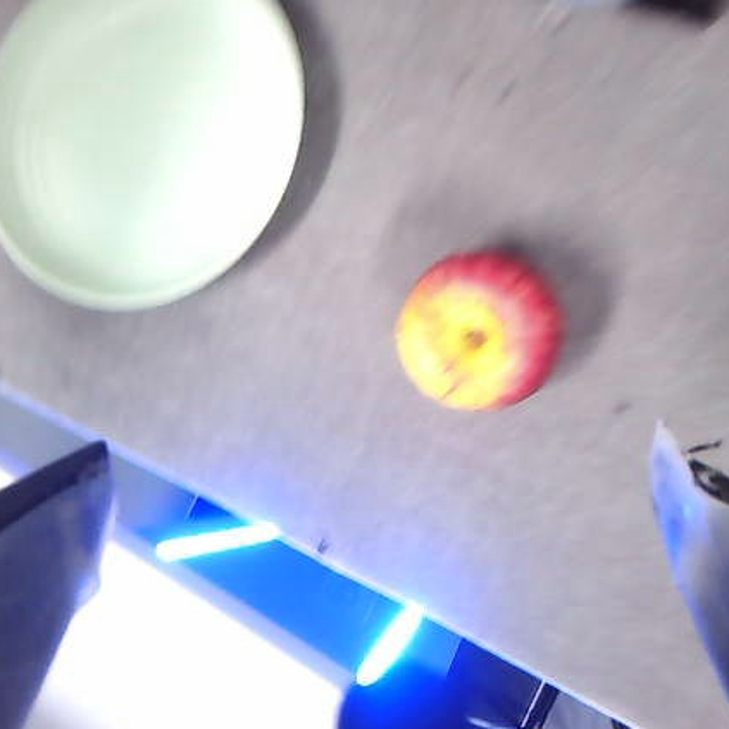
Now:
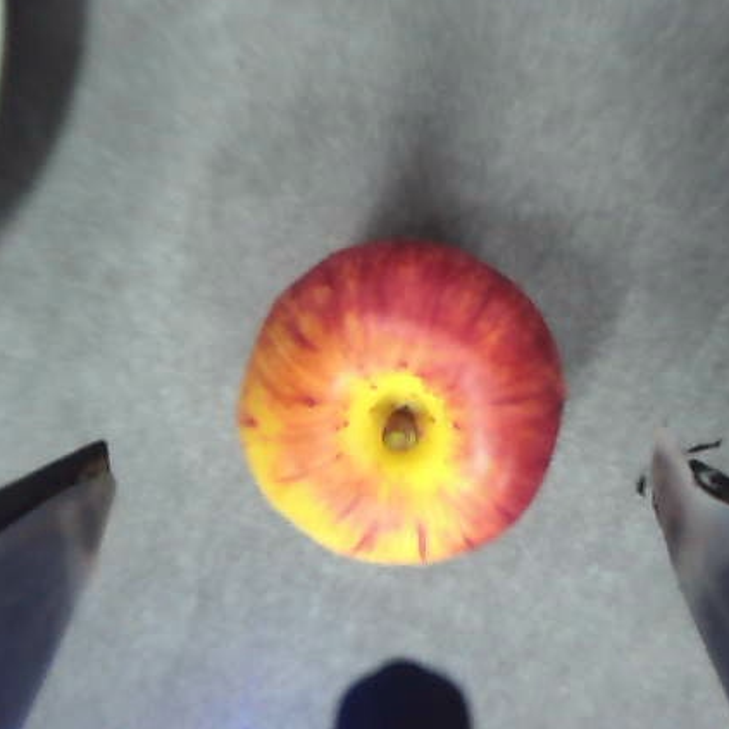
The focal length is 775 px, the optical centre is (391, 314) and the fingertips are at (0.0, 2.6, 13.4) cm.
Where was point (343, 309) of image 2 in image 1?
[450, 276]
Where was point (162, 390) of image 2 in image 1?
[358, 328]
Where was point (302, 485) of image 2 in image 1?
[421, 360]
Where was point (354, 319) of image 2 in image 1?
[454, 281]
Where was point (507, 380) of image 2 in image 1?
[528, 316]
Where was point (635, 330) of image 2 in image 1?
[624, 319]
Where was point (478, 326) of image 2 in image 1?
[515, 288]
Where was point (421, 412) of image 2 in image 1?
[484, 329]
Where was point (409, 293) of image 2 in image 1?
[483, 270]
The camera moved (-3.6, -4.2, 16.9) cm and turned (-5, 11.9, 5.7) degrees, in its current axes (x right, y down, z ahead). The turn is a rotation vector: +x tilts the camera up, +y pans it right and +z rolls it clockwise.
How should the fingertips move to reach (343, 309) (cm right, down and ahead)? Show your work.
Match in image 1: (450, 276)
Lens distortion: small
Without the rotation = (450, 276) rotated by (5, -11.9, -5.7) degrees = (281, 209)
Disparity in y = 209 - 309 = -100 px
Pixels from centre = 209 - 314 = -105 px
Depth = (focal length * move down - pixels from centre * move ahead) / disparity = (775 * (-4.2) - (-105) * 16.9) / (-100) = (-3255 - (-1774.5)) / (-100) = -1480.5 / (-100) = 14.8 cm
Right of the camera = (x - centre x) * depth / focal length = (343 - 391) * 14.8 / 775 = -0.9 cm
Down from the camera = (y - centre y) * depth / focal length = (309 - 314) * 14.8 / 775 = -0.1 cm
Offset = (right, down, depth) - fingertips = (-0.9, -0.1, 14.8) - (0.0, 2.6, 13.4) = (-0.9, -2.7, 1.4) cm
Between the fingers? no
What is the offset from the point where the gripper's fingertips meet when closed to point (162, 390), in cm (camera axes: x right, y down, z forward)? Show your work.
Match in image 1: (358, 328)
Lens distortion: small
Without the rotation = (358, 328) rotated by (5, -11.9, -5.7) degrees = (191, 271)
Disparity in y = 271 - 390 = -119 px
Pixels from centre = 271 - 314 = -43 px
Depth = (focal length * move down - pixels from centre * move ahead) / disparity = (775 * (-4.2) - (-43) * 16.9) / (-119) = (-3255 - (-726.7)) / (-119) = -2528.3 / (-119) = 21.2 cm
Right of the camera = (x - centre x) * depth / focal length = (162 - 391) * 21.2 / 775 = -6.3 cm
Down from the camera = (y - centre y) * depth / focal length = (390 - 314) * 21.2 / 775 = 2.1 cm
Offset = (right, down, depth) - fingertips = (-6.3, 2.1, 21.2) - (0.0, 2.6, 13.4) = (-6.3, -0.5, 7.8) cm
Between the fingers? no
